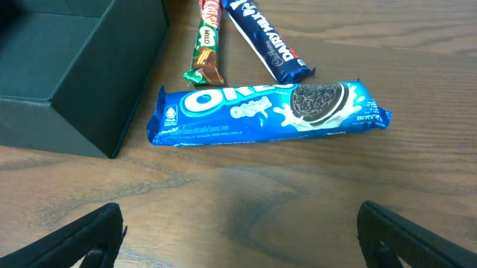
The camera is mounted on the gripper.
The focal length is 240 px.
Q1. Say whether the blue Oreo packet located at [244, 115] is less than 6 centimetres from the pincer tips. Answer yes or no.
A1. no

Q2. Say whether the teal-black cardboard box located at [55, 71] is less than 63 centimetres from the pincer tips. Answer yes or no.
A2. yes

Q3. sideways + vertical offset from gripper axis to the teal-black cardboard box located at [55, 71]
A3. left: 18.9 centimetres, then up: 2.6 centimetres

